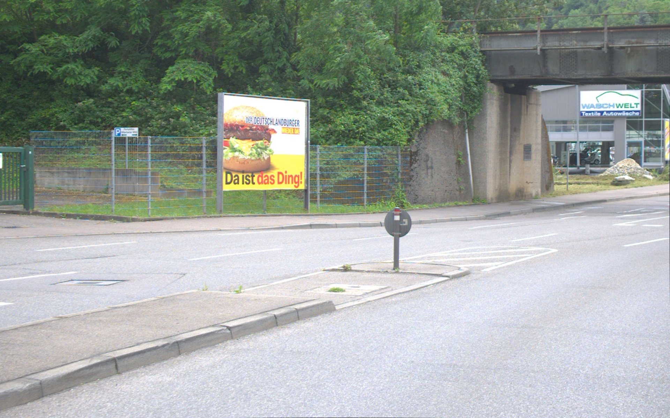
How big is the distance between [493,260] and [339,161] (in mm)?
18974

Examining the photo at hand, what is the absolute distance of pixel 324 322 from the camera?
40.1 ft

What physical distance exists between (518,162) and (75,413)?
127 feet

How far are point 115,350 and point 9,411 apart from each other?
193cm

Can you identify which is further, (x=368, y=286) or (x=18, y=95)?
(x=18, y=95)

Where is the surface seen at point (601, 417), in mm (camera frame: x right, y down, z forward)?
(1794, 1413, 7990)

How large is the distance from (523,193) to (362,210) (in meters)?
10.8

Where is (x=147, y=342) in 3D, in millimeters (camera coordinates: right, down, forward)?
(-1507, 1119, 9743)

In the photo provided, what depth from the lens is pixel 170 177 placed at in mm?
37542

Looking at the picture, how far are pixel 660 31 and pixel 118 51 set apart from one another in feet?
64.3

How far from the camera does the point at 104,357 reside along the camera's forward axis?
900 cm

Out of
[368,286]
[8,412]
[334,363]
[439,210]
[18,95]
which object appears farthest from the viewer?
[18,95]

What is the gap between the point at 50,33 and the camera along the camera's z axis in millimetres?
45690

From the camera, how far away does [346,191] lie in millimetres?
38643

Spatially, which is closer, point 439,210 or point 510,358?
point 510,358

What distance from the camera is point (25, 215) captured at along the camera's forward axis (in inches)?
1179

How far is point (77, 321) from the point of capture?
1090 cm

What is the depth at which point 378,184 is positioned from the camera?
128ft

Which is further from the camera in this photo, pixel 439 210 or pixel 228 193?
pixel 439 210

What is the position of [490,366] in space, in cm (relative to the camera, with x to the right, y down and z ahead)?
(132, 135, 1004)

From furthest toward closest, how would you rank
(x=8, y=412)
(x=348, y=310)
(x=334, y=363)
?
(x=348, y=310) > (x=334, y=363) > (x=8, y=412)

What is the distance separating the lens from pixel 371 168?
38999mm

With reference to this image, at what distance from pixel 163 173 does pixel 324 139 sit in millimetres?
5677
